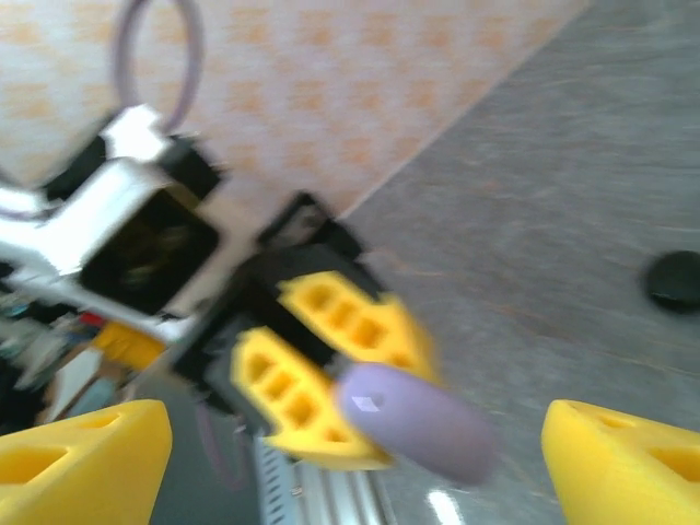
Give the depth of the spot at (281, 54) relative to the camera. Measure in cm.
61.5
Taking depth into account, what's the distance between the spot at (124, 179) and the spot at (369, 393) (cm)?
9.5
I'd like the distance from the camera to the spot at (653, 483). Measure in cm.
6.1
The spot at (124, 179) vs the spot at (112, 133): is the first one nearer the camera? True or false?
True
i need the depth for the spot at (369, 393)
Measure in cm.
11.8
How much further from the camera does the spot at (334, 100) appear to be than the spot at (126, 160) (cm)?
54.0
